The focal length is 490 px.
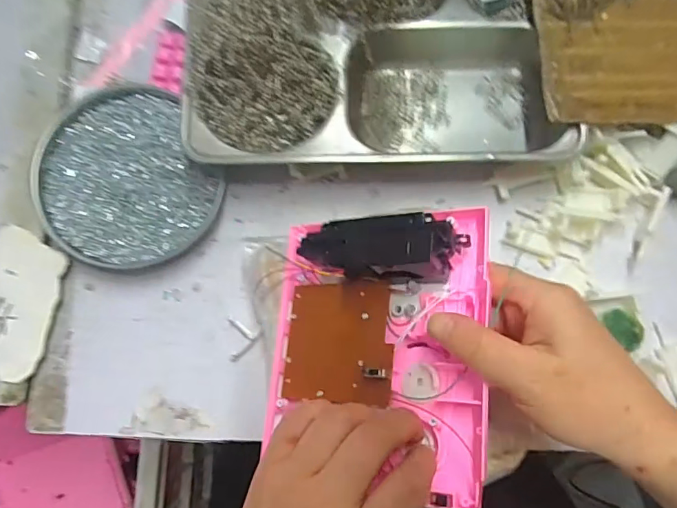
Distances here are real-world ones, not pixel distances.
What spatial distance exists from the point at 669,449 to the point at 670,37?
0.30 m

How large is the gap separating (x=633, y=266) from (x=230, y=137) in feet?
1.03

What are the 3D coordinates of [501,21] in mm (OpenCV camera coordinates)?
(122, -171, 377)

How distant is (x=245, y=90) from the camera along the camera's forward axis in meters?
0.35

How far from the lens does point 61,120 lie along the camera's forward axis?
38.6cm

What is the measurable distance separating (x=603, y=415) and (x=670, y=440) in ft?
0.11

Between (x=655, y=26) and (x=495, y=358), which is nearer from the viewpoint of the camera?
(x=495, y=358)

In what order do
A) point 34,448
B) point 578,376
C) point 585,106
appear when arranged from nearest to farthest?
point 578,376 < point 585,106 < point 34,448

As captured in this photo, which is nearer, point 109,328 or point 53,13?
point 109,328

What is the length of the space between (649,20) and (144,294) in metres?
0.42

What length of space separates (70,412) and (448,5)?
1.346 ft

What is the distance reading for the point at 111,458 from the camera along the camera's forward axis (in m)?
0.62

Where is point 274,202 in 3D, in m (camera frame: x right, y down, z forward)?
(-0.049, -0.038, 0.383)

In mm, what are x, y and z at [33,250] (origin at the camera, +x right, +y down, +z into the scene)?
(-225, -1, 366)

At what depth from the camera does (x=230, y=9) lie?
1.151 feet

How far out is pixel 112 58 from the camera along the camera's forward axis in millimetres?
409

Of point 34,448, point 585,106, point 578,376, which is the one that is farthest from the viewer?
point 34,448

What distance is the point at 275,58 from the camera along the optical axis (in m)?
0.35

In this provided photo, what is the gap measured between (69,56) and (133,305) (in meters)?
0.21

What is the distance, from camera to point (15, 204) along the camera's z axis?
0.37 meters

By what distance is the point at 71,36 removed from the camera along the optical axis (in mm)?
407

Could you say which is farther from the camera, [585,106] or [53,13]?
[53,13]

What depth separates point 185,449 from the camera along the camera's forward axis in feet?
2.14
